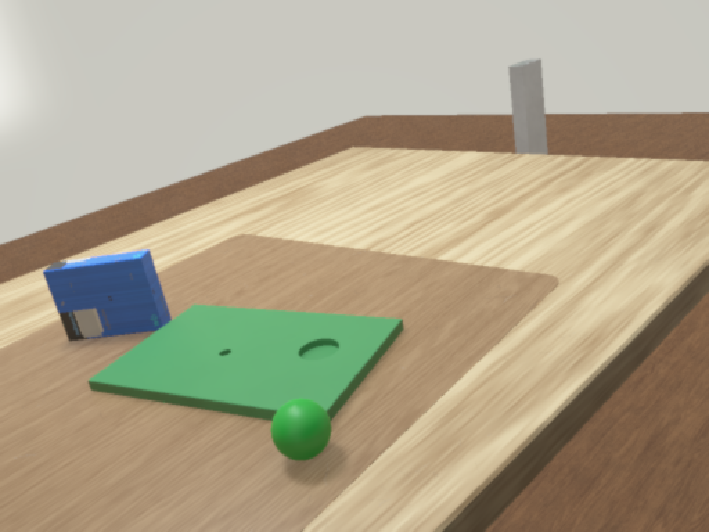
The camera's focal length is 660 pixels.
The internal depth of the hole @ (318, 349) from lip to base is 0.6 cm.
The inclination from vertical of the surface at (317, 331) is 89°.
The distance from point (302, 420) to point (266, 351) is 13.4 cm.
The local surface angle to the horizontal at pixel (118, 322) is 90°.
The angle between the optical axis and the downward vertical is 68°.
